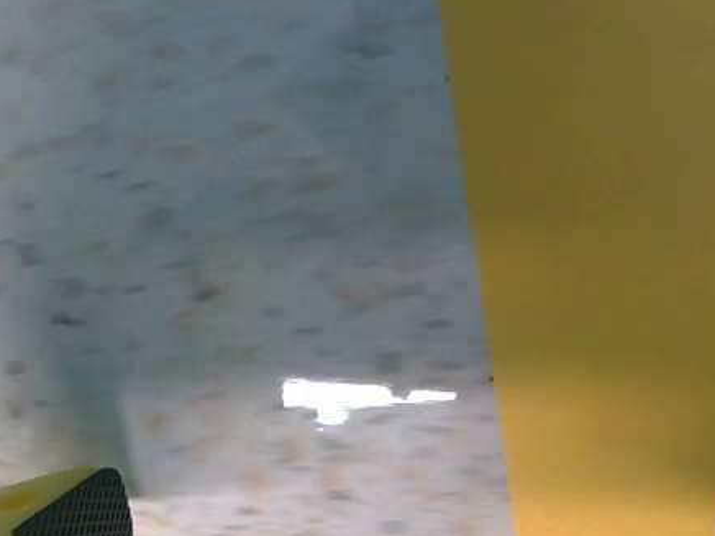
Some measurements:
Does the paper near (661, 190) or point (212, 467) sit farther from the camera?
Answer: point (212, 467)
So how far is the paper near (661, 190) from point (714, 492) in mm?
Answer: 46 mm
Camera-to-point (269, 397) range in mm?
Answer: 93 mm
